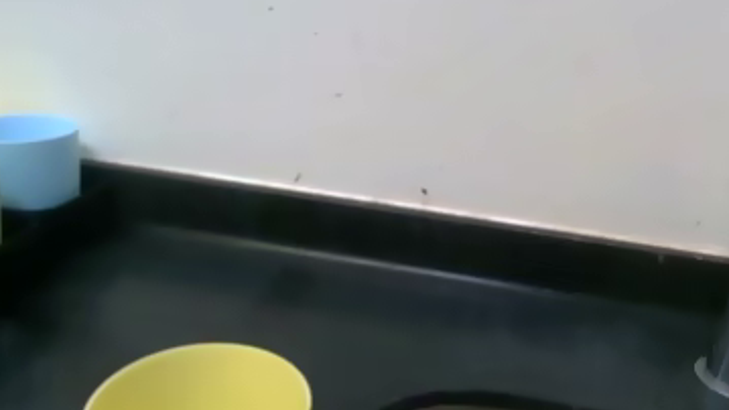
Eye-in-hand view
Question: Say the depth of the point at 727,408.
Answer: approximately 36.4 cm

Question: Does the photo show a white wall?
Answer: yes

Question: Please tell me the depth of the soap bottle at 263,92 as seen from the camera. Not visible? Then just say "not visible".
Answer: not visible

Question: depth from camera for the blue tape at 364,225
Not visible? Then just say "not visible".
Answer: not visible

